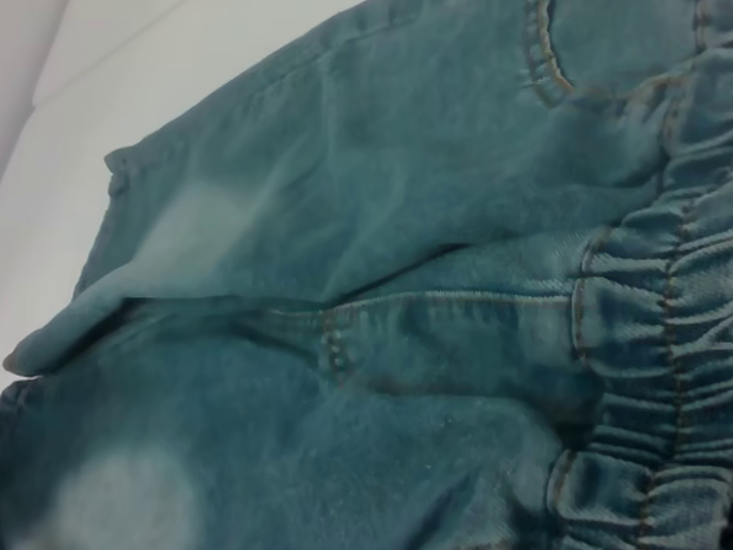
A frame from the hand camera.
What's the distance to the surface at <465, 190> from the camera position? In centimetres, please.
28.5 centimetres
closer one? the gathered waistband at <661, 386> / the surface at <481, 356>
the gathered waistband at <661, 386>
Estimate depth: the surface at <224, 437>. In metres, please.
0.377 metres
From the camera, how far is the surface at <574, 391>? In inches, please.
9.4 inches
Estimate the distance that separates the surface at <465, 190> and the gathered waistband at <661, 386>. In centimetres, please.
9.7 centimetres
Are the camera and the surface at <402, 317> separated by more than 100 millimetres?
yep
